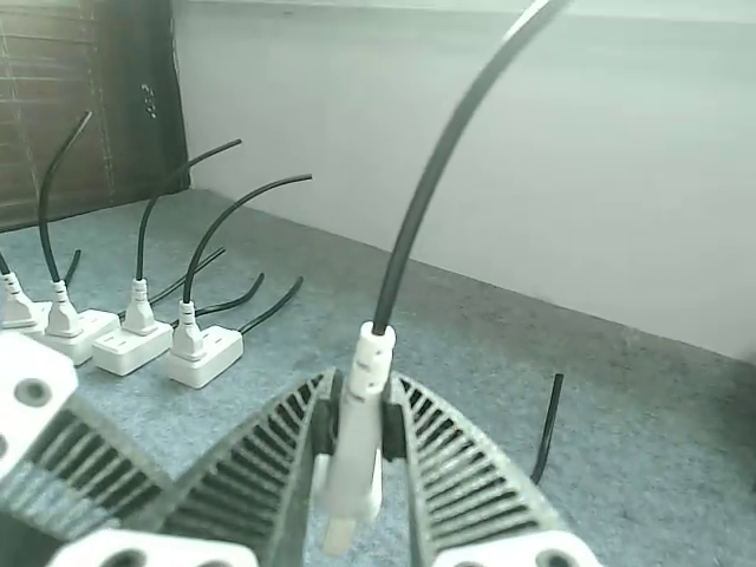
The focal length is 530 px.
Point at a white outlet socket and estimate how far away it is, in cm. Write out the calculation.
Location: (122, 351)
Opposite edges: (125, 330), (143, 365)
Span in the image = sqrt((143 - 125)^2 + (365 - 330)^2) = 39 px
True span: about 2.8 cm
Depth = focal length * true span / span in the image = 530 * 2.8 / 39 = 38.1 cm
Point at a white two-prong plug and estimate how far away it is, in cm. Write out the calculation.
Location: (201, 354)
Opposite edges: (173, 340), (239, 356)
Span in the image = sqrt((239 - 173)^2 + (356 - 340)^2) = 68 px
True span: about 5.0 cm
Depth = focal length * true span / span in the image = 530 * 5.0 / 68 = 39.0 cm
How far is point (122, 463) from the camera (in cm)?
9.8
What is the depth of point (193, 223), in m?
0.637
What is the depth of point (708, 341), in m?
0.432
